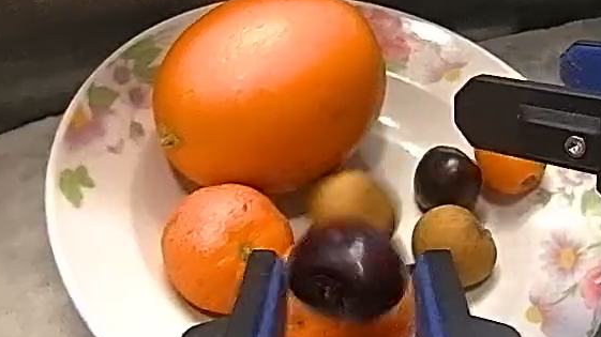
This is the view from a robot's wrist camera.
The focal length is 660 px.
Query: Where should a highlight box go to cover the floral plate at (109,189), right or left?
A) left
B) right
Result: A) left
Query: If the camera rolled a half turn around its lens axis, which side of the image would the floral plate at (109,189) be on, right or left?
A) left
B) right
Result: B) right
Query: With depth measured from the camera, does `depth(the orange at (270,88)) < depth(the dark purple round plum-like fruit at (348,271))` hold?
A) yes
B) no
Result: B) no
